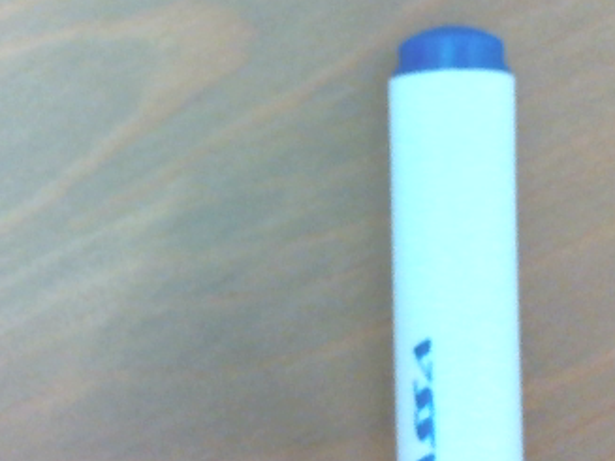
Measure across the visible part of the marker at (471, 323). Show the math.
Actual size ≈ 1.4 cm
Edges: (394, 325), (520, 322)
Size in pixels = √((520 − 394)² + (325 − 322)²) = 126 px
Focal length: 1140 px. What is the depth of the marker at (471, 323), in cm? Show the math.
Distance = focal length × actual size ÷ size in pixels = 1140 × 1.4 ÷ 126 = 12.7 cm
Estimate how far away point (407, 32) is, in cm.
15.1
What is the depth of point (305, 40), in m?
0.15
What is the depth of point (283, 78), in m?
0.15
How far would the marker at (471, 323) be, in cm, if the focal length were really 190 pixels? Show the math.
Distance = focal length × actual size ÷ size in pixels = 190 × 1.4 ÷ 126 = 2.1 cm
